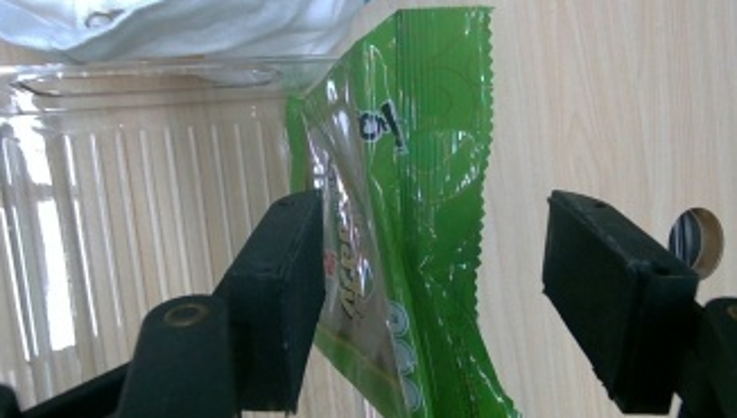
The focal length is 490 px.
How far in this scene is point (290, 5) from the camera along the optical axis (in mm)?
160

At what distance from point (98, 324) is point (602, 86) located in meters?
0.302

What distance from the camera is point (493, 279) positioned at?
0.919ft

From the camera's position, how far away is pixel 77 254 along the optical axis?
0.227m

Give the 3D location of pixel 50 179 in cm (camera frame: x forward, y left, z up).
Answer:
(22.2, 14.0, 1.3)

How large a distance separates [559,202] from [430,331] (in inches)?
1.72

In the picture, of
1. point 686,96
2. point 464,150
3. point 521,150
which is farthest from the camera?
point 686,96

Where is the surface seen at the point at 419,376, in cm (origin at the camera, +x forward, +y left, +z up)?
(11.8, -1.2, -4.0)

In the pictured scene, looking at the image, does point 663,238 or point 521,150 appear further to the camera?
point 663,238

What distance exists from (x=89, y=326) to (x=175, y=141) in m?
0.093

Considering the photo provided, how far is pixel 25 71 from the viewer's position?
0.217 meters

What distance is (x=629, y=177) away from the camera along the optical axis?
0.987ft

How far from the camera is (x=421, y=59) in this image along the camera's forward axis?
0.112 m

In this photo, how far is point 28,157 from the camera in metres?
0.220

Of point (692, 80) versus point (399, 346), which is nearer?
point (399, 346)

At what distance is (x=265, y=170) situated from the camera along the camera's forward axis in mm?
245

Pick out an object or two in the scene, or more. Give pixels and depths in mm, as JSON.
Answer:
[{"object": "packet", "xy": [412, 197], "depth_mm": 116}]

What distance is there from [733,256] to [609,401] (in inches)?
5.34
